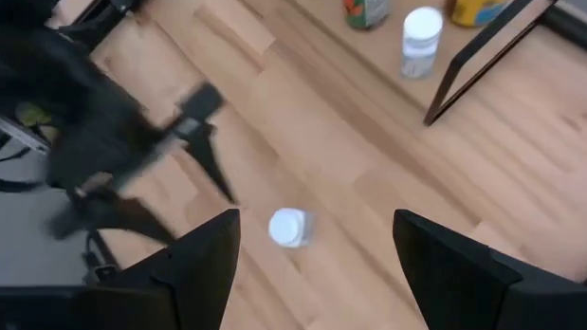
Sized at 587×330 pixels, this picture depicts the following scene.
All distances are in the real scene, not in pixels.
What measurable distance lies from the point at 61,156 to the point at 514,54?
1.739ft

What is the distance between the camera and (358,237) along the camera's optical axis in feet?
1.429

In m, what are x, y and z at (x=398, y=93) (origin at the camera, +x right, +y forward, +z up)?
(0.156, 0.459, 0.106)

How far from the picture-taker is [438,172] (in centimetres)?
42.4

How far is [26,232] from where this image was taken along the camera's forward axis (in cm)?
59.4

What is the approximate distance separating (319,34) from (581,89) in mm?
367

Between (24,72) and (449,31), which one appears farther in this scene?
(449,31)

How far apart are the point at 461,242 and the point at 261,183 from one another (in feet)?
1.380

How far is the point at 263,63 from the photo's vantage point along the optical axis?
1.742 feet

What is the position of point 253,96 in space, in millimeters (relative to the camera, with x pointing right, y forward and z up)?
(-67, 524, 116)

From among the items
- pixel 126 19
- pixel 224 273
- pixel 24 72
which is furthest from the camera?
pixel 126 19

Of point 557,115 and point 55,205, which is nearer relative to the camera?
point 557,115

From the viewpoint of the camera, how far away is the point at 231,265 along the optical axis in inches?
3.74

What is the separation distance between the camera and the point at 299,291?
44.3 cm

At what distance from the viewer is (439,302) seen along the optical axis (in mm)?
80

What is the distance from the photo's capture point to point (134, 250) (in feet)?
1.727

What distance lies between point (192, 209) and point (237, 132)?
0.149 m

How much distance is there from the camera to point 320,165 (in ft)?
1.540

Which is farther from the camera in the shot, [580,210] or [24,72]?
[580,210]

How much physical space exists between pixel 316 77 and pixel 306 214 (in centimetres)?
22.0

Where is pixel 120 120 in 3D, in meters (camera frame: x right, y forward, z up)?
(-0.115, 0.203, 0.029)

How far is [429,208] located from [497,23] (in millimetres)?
240

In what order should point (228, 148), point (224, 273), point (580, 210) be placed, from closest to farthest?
point (224, 273) < point (580, 210) < point (228, 148)
